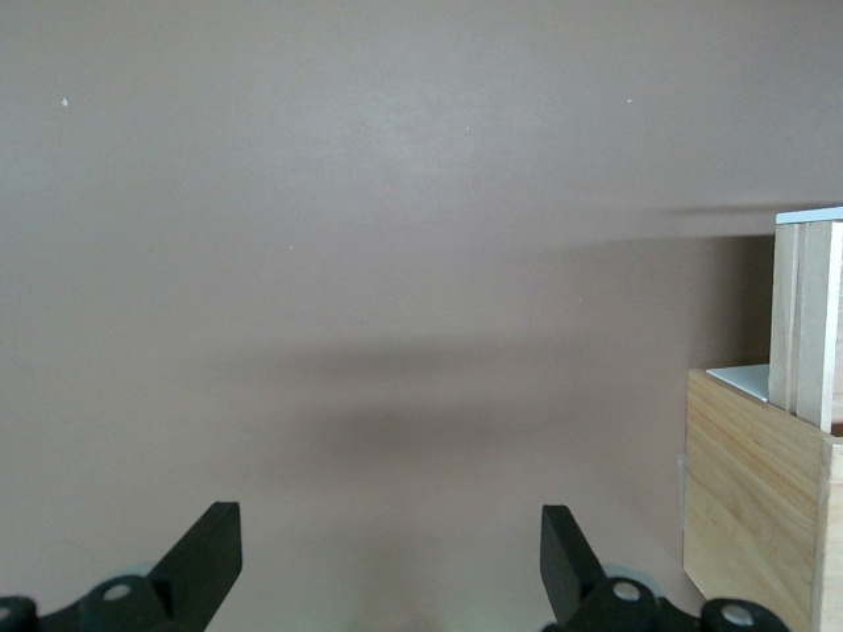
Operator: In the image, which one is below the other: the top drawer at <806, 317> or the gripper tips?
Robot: The gripper tips appear below the top drawer at <806, 317> in the image.
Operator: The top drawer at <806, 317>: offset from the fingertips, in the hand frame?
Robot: Roughly 32.0cm right, 4.3cm up and 25.3cm forward.
